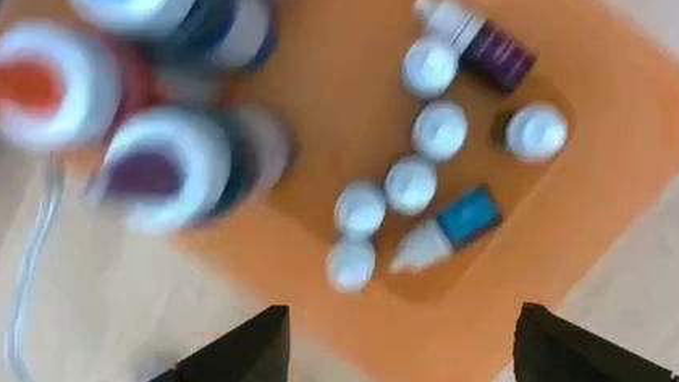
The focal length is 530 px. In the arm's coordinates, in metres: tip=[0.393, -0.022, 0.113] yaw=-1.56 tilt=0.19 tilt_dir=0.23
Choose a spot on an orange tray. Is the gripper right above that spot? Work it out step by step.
Orange tray: pixel (592, 123)
Spot straight below the gripper: (376, 260)
Gap right in the image ≈ 0.088 m
Gap up in the image ≈ 0.049 m
Image right, in the arm's axes = (cos(yaw), sin(yaw)) = (cos(-1.56), sin(-1.56)) = (0.011, -1.000)
Image up, in the arm's axes = (-sin(yaw), cos(yaw)) = (1.000, 0.011)
Move = gap right * image right + gap up * image up = 0.088 * (0.011, -1.000) + 0.049 * (1.000, 0.011) = (0.050, -0.087) m
New position = tip + move = (0.393, -0.022) + (0.050, -0.087) = (0.443, -0.109) m
Distance to move = sqrt(0.050^2 + (-0.087)^2) = 0.100 m
Lined up (within 0.02 m)? 0.100 >= 0.02, so no
